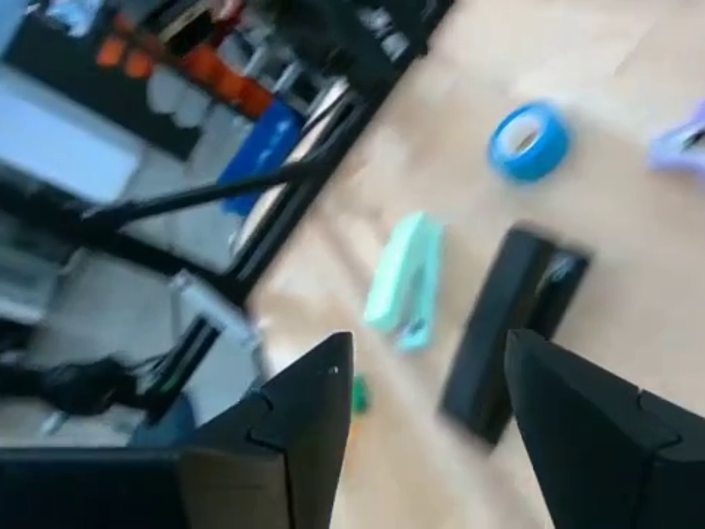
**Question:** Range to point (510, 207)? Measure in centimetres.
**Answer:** 40.2 cm

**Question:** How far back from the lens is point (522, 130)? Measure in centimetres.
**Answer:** 39.6 cm

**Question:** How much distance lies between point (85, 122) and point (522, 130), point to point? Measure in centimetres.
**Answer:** 531.4 cm

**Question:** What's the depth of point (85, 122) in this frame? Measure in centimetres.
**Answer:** 477.2 cm

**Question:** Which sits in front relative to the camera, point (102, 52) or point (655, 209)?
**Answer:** Point (655, 209)

